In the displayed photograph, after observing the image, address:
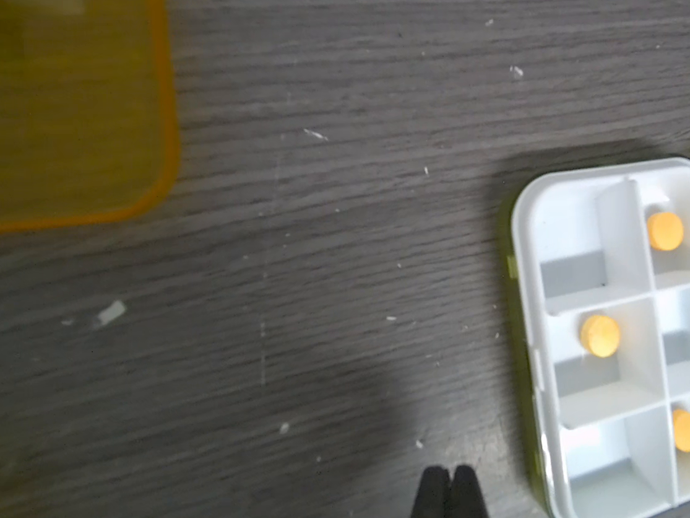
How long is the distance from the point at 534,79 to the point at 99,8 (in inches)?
4.28

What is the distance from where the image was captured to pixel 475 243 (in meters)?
0.112

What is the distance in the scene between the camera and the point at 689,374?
4.07 inches

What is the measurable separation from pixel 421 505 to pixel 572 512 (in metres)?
0.055

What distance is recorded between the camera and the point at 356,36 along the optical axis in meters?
0.111

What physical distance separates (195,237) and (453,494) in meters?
0.079

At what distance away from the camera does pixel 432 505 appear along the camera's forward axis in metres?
0.078

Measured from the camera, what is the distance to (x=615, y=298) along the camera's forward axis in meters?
0.104

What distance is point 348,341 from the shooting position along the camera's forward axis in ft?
0.362

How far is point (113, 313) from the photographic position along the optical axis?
4.25 inches

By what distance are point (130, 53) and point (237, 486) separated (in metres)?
0.097

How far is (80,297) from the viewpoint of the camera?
0.353 ft

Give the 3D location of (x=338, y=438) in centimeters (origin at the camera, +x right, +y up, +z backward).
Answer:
(-0.1, -4.3, -11.0)

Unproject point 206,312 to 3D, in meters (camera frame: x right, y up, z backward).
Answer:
(-0.031, -0.012, -0.109)

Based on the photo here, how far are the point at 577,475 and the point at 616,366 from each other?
0.107ft

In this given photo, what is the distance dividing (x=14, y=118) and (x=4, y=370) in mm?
50

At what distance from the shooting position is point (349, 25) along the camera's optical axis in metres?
0.111

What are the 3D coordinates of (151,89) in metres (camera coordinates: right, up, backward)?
(-0.042, 0.036, -0.107)
